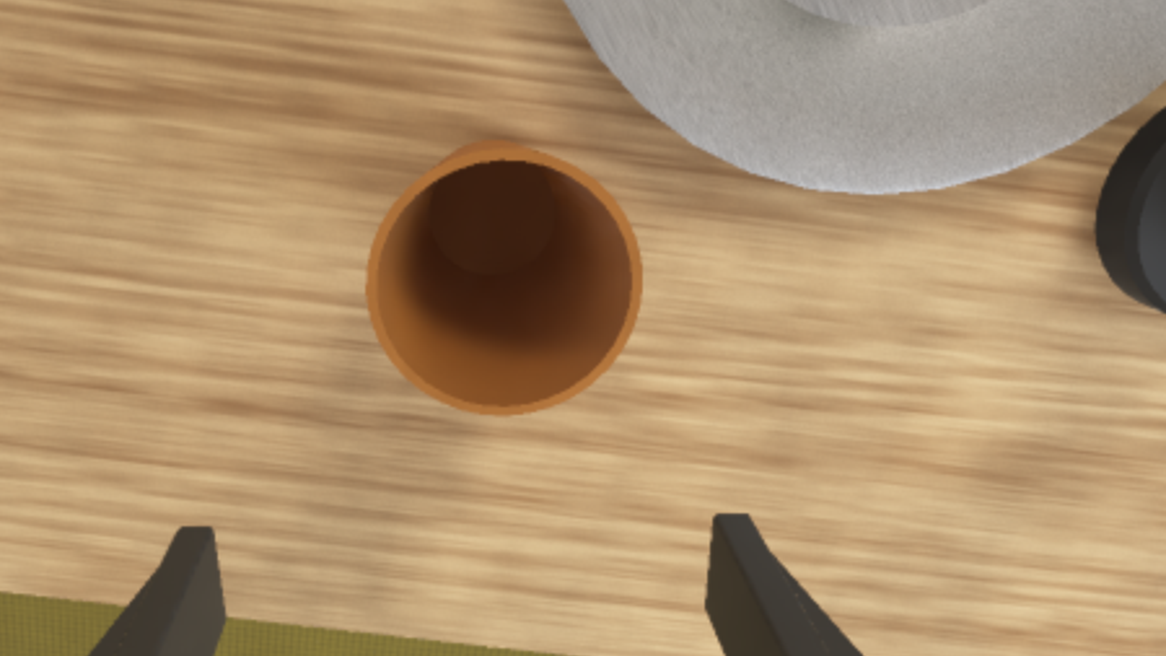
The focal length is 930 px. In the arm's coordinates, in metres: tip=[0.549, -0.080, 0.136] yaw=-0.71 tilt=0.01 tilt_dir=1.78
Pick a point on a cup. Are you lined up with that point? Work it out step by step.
Cup: pixel (503, 281)
Going straight down, the gripper lands at: (461, 250)
Error right in the image ≈ 0.016 m
Error up in the image ≈ -0.011 m
Image right, in the arm's axes = (cos(yaw), sin(yaw)) = (cos(-0.71), sin(-0.71)) = (0.758, -0.652)
Image up, in the arm's axes = (-sin(yaw), cos(yaw)) = (0.652, 0.758)
Move = error right × image right + error up × image up = 0.016 × (0.758, -0.652) + (-0.011) × (0.652, 0.758) = (0.005, -0.019) m
New position = tip + move = (0.549, -0.080) + (0.005, -0.019) = (0.554, -0.099) m
Length of the move = √(0.005² + (-0.019)²) = 0.01965 m
Lined up (within 0.02 m)? 0.01965 < 0.02, so yes
